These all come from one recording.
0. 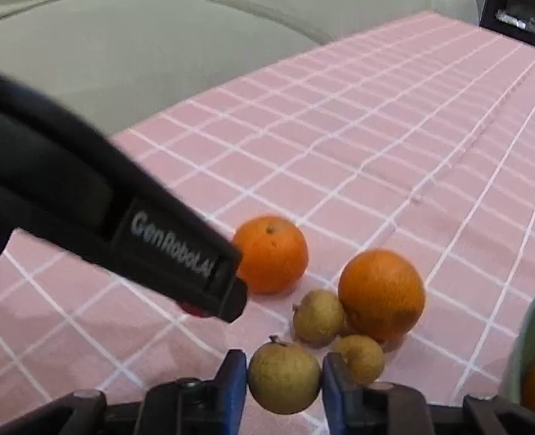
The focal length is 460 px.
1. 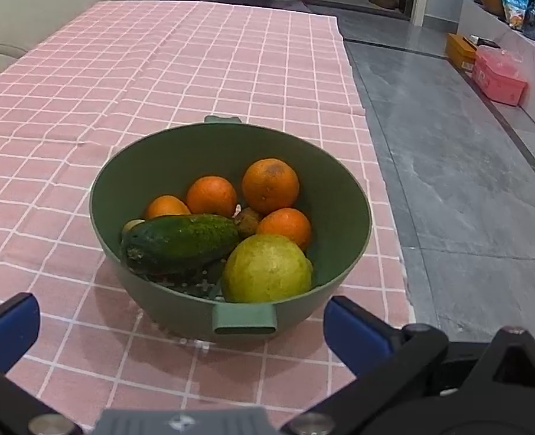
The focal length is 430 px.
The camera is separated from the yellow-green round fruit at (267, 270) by 0.279 meters.
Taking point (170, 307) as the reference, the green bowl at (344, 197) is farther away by 0.105 meters.
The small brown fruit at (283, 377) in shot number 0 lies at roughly 0.126 meters from the camera.
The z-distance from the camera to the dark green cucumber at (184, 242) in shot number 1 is 0.265 meters.
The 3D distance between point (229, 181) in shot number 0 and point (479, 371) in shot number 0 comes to 0.217 meters.
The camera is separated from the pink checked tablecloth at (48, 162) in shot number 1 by 0.437 meters.
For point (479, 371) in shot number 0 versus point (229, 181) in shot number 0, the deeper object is point (229, 181) in shot number 0.
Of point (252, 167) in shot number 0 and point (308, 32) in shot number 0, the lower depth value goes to point (252, 167) in shot number 0.
